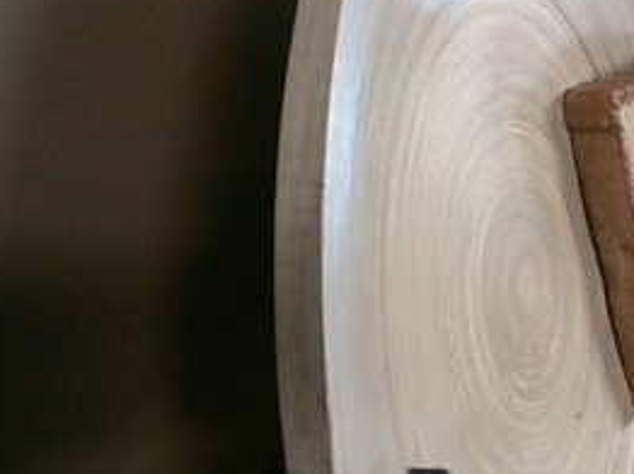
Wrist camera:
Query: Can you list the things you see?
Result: A round silvery surface, a brown object, a dark area
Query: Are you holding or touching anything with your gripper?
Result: Nothing that I can see
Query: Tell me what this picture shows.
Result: It shows a close view of a pale, silvery disc with fine circular rings, with part of a brown object at the right edge and a dark area on the left.
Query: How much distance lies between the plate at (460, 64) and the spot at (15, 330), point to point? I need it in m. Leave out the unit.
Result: 0.126
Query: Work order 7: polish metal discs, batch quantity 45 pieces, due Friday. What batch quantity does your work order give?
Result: 45 pieces
